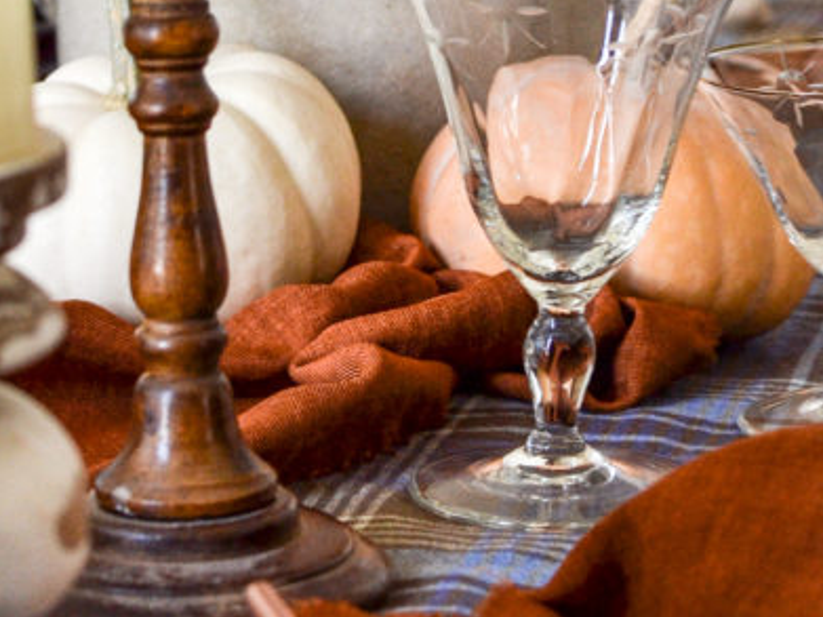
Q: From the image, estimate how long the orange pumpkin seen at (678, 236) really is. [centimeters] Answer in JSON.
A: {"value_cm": 11.5}
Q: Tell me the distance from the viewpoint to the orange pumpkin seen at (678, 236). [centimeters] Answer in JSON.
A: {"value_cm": 111.0}
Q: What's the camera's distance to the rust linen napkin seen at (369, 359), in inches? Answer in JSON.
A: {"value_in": 40.2}
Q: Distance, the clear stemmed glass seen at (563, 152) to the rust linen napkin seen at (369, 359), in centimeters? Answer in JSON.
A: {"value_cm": 9.1}
